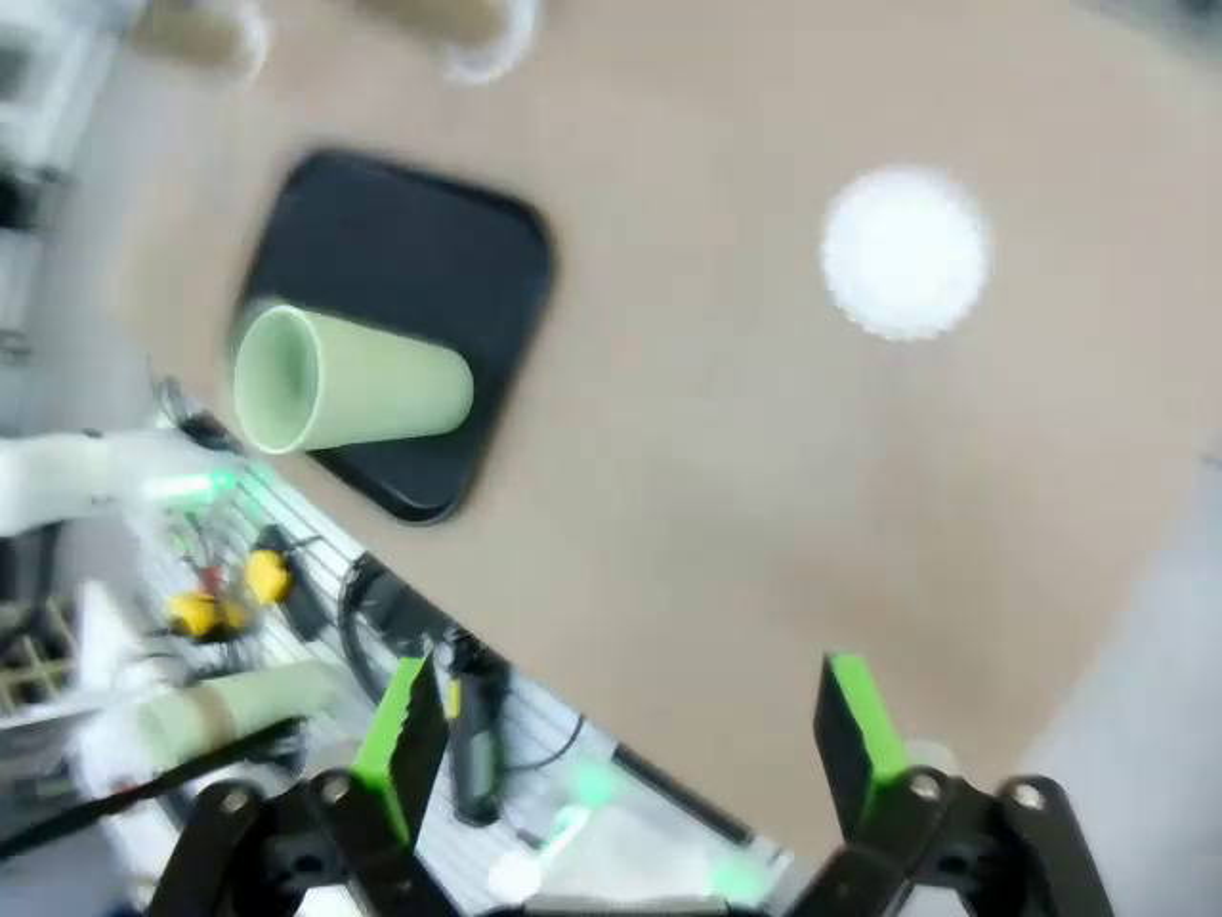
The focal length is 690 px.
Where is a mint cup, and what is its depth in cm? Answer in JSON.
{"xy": [354, 379], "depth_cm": 37.6}
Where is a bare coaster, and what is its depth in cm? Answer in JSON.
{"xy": [907, 253], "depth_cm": 36.9}
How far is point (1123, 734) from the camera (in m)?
0.82
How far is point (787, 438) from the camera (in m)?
0.41
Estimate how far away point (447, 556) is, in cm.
51.9
